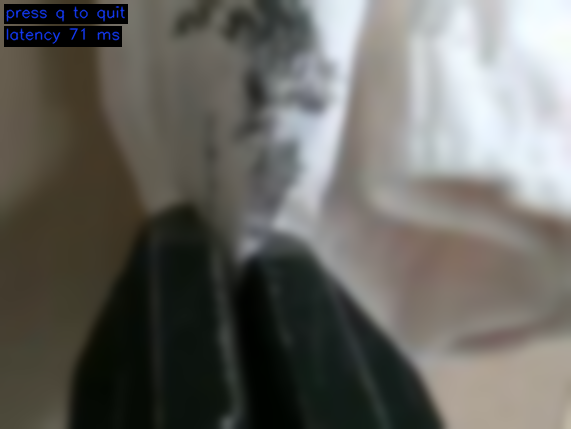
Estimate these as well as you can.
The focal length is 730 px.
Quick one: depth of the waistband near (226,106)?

About 2.9 inches.

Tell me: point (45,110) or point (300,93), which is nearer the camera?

Point (300,93).

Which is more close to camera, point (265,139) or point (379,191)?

Point (265,139).

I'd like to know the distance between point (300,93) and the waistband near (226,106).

About 0.3 inches.

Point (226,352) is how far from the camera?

About 2.6 inches.

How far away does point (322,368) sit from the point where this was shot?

About 2.6 inches.

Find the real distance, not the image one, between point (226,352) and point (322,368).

About 0.3 inches.

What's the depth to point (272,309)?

About 2.8 inches.

